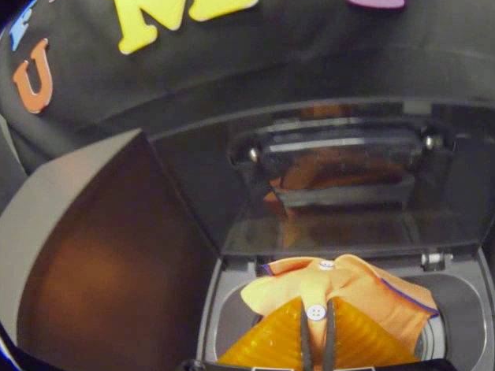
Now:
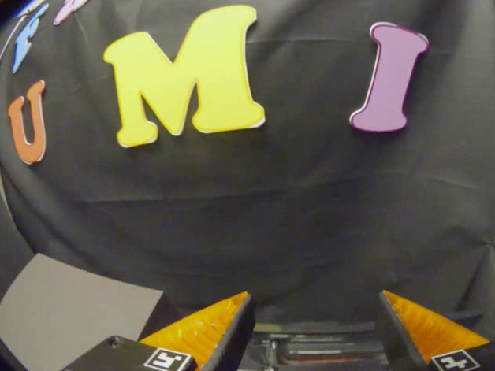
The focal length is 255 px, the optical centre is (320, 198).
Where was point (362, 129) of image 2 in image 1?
[358, 4]
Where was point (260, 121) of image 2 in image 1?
[253, 1]
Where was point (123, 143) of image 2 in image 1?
[125, 51]
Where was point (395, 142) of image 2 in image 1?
[397, 22]
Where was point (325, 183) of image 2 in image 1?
[329, 54]
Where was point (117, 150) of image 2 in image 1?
[120, 61]
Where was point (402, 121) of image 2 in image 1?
[399, 1]
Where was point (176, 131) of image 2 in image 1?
[175, 25]
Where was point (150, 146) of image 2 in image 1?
[150, 47]
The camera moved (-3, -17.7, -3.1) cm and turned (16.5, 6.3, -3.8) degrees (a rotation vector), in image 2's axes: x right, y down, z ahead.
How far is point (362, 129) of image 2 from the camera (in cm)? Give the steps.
Match in image 1: (358, 4)
Lens distortion: too large to triangulate
Depth by eye ≈ 53.2 cm
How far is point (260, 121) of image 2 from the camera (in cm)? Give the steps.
Match in image 1: (253, 1)
Lens distortion: too large to triangulate
Depth by eye ≈ 48.7 cm
